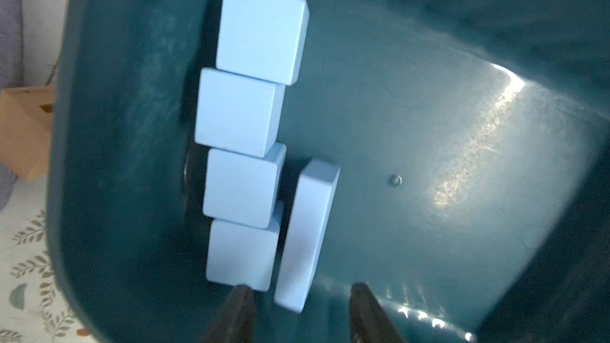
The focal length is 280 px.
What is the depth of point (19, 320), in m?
0.190
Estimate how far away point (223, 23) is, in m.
0.102
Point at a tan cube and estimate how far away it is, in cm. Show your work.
Position in the image: (15, 130)
Edge pixels: (10, 169), (18, 88)
Apparent span = √((18 - 10)² + (169 - 88)²) = 81 px
Actual span ≈ 3.4 cm
Depth = focal length × actual span / apparent span = 280 × 3.4 / 81 = 11.8 cm
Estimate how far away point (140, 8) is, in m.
0.082
